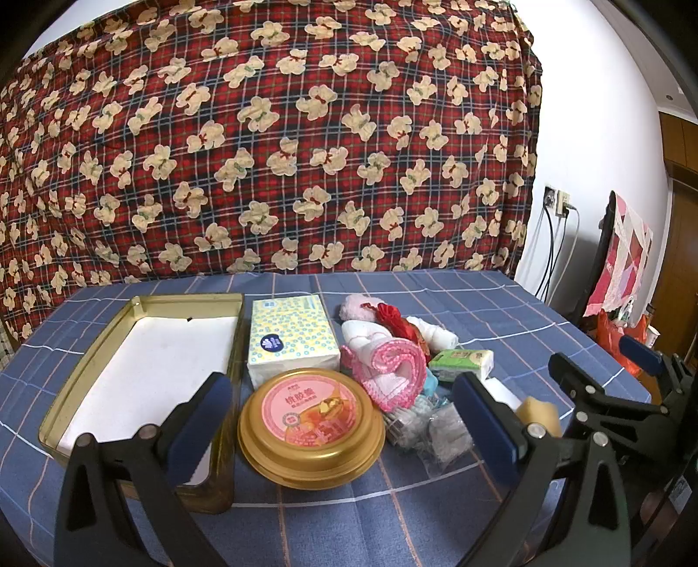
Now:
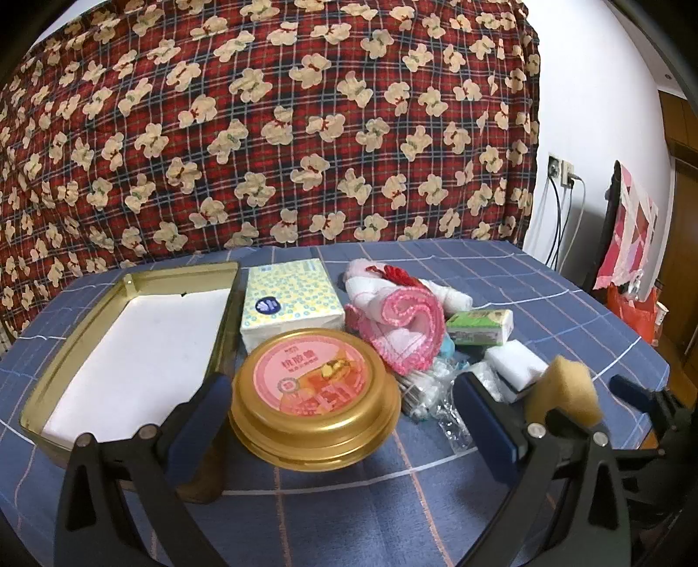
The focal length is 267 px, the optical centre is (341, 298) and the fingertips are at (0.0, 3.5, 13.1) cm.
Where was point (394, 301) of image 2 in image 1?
[383, 352]
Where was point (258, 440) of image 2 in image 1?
[264, 463]
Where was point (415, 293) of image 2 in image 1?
[401, 345]
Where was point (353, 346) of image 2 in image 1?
[346, 386]
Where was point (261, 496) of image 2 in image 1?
[265, 508]
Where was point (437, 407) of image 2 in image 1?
[417, 439]
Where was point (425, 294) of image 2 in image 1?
[410, 344]
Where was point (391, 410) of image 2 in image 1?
[376, 441]
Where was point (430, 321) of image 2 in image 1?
[413, 369]
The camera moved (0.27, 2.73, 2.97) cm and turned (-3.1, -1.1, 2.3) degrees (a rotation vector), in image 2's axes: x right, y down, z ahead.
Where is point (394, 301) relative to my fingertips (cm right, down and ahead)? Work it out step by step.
Same point in image 1: (383, 352)
Lens distortion: small
With the camera's turn undone = (383, 352) rotated by (3.1, 1.1, -2.3) degrees = (390, 335)
Parallax in y = 335 - 301 = 34 px
Pixels from centre = 335 - 298 = 37 px
Depth = (focal length × move down - pixels from centre × move ahead) / parallax = (267 × 2.73 - 37 × 2.97) / 34 = (728.91 - 109.89) / 34 = 619.02 / 34 = 18.2 cm
Right of the camera = (x - centre x) × depth / focal length = (394 - 341) × 18.2 / 267 = 3.6 cm
Down from the camera = (y - centre y) × depth / focal length = (301 - 298) × 18.2 / 267 = 0.2 cm
From the fingertips = (right, down, depth) - fingertips = (3.6, 0.2, 18.2) - (0.0, 3.5, 13.1) = (3.6, -3.3, 5.1) cm
Between the fingers? no
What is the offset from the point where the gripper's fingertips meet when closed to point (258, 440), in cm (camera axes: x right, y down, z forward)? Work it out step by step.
Same point in image 1: (264, 463)
Lens distortion: large, but it mostly cancels out here
With the camera's turn undone = (264, 463) rotated by (3.1, 1.1, -2.3) degrees = (278, 446)
Parallax in x = 278 - 258 = 20 px
Pixels from centre = 278 - 341 = -63 px
Depth = (focal length × move right - pixels from centre × move ahead) / parallax = (267 × 0.27 - (-63) × 2.97) / 20 = (72.09 - (-187.11)) / 20 = 259.2 / 20 = 13.0 cm
Right of the camera ≈ -4.7 cm
Down from the camera ≈ 8.0 cm
From the fingertips = (right, down, depth) - fingertips = (-4.7, 8.0, 13.0) - (0.0, 3.5, 13.1) = (-4.7, 4.5, -0.1) cm
Between the fingers? no
